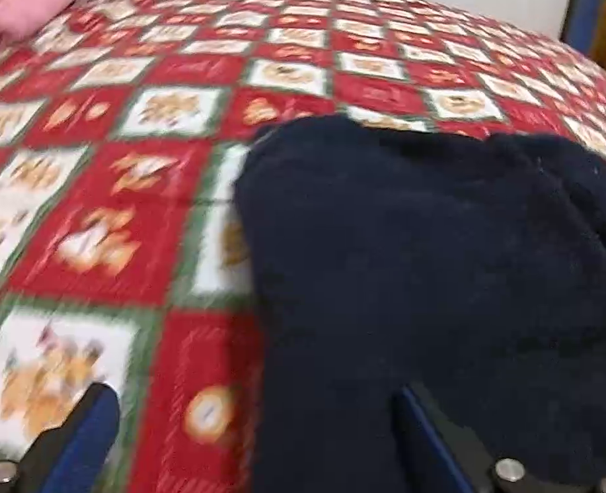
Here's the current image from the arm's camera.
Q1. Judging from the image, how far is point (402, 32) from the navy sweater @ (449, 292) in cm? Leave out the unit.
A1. 64.2

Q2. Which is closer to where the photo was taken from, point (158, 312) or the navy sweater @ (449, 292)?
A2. navy sweater @ (449, 292)

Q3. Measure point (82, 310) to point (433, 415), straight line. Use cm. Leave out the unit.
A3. 16.1

